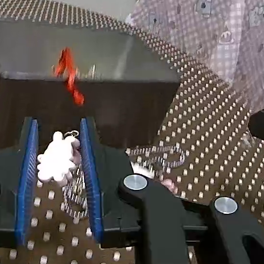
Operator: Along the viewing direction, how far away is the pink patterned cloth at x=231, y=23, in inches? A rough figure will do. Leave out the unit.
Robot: 32
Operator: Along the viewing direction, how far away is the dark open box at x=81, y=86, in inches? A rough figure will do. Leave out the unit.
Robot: 7
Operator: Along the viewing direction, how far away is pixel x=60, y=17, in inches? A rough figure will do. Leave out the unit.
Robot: 18
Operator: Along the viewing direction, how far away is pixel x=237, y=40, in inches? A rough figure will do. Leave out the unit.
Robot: 33
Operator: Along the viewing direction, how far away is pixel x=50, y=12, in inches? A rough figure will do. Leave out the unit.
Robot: 18
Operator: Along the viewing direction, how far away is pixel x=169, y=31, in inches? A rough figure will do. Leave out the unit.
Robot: 42
